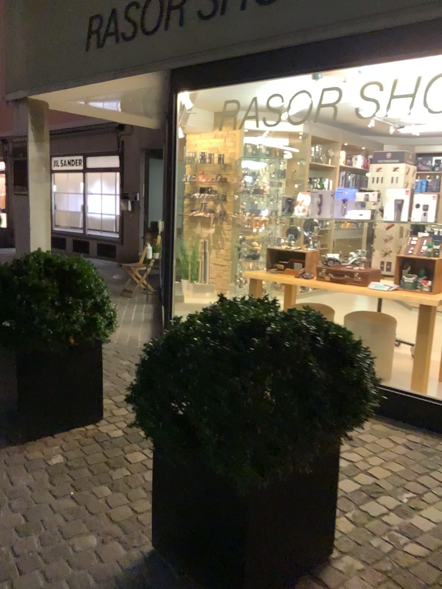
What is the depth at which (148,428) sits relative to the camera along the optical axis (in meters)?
1.59

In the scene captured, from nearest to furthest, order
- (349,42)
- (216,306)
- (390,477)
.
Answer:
1. (216,306)
2. (390,477)
3. (349,42)

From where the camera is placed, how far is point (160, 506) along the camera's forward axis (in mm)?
1970

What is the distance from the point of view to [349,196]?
177 inches

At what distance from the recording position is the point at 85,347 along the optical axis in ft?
9.77

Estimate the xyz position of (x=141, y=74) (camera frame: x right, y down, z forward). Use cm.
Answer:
(-69, -192, 448)

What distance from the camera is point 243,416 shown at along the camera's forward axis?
4.83 ft

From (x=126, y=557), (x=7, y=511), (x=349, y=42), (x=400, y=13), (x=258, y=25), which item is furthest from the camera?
(x=258, y=25)

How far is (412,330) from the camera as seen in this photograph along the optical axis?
384 cm

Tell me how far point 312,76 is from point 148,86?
1.75 m

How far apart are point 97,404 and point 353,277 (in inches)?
88.7

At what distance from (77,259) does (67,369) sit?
636 mm

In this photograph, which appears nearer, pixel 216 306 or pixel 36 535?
pixel 216 306

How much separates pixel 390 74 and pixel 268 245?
6.30ft

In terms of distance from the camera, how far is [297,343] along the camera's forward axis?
1.61 metres

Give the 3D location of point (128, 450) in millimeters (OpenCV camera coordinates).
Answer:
(-485, 821, 2739)

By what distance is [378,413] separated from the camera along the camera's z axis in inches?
127

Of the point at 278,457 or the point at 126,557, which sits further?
the point at 126,557

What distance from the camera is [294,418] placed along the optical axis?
1.48m

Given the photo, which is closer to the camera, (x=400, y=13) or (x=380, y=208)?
(x=400, y=13)

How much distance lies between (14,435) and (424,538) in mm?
2135

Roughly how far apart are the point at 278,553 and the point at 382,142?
3797 mm

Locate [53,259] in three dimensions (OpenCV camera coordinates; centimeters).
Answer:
(-96, -20, 295)
